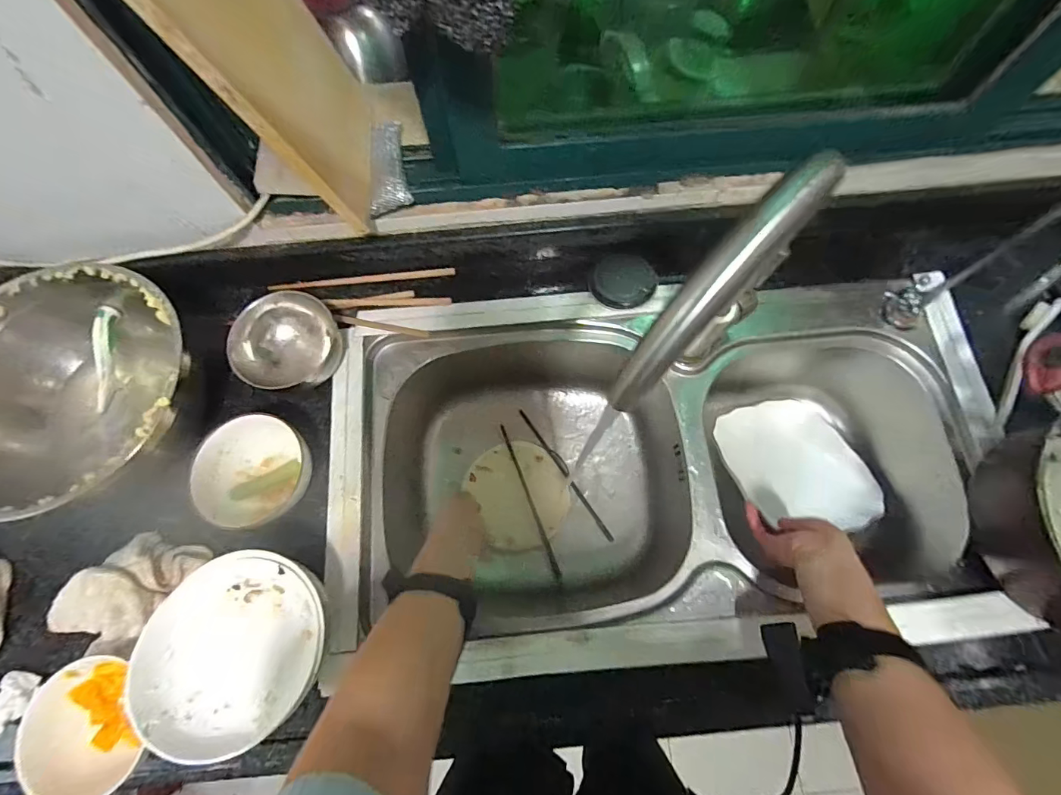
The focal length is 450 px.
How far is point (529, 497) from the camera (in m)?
0.66
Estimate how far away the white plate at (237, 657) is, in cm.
39.3
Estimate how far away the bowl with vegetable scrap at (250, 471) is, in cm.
48.0
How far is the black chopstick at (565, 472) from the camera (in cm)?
68.1
